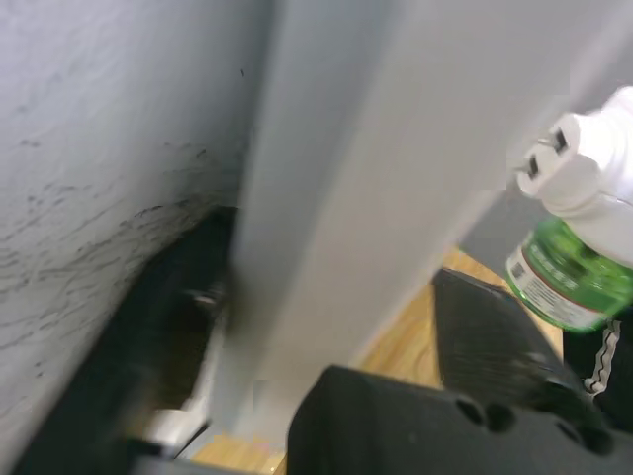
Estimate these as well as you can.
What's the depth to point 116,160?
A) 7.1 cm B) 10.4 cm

A) 7.1 cm

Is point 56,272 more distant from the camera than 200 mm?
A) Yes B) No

B) No

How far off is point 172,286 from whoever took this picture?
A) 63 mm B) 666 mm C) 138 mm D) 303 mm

A) 63 mm

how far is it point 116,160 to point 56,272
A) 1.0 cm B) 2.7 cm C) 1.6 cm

B) 2.7 cm

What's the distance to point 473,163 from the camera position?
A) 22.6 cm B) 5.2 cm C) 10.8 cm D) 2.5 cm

B) 5.2 cm

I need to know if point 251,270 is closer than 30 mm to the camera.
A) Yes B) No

B) No

